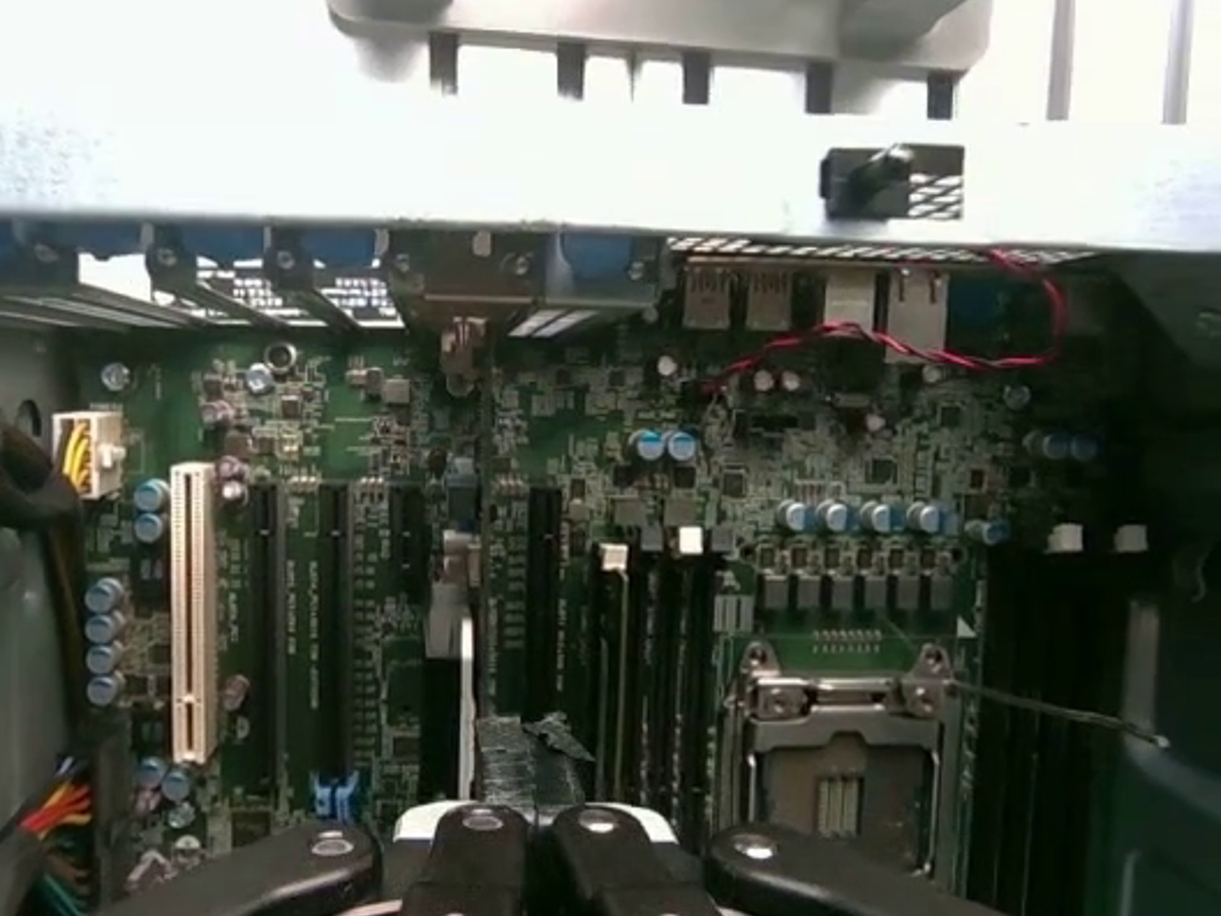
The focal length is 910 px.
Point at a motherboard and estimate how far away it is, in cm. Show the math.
Position in the image: (671, 547)
Edges: (90, 573), (983, 576)
Size in pixels = √((983 − 90)² + (576 − 573)²) = 893 px
Physical size ≈ 27.2 cm
Distance = focal length × physical size ÷ size in pixels = 910 × 27.2 ÷ 893 = 27.7 cm
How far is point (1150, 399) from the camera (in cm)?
27.4
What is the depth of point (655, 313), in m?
0.260
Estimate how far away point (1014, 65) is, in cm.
28.9
